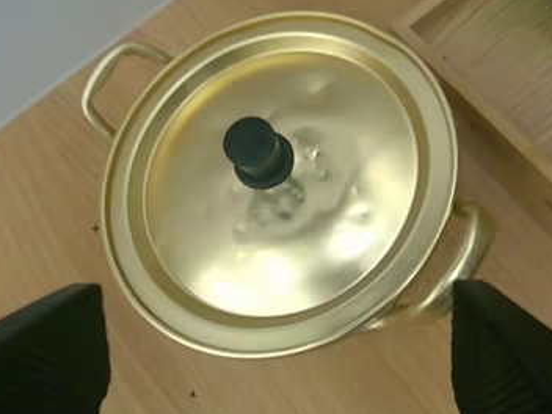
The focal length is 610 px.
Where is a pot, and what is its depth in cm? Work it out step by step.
Location: (276, 181)
Edge pixels: (102, 218), (456, 150)
Apparent span = sqrt((456 - 102)^2 + (218 - 150)^2) = 360 px
True span ≈ 16.5 cm
Depth = focal length * true span / apparent span = 610 * 16.5 / 360 = 28.0 cm
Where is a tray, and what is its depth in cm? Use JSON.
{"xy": [535, 79], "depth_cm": 34.1}
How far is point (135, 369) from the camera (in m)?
0.331
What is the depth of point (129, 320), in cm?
34.4
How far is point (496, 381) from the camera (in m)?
0.093
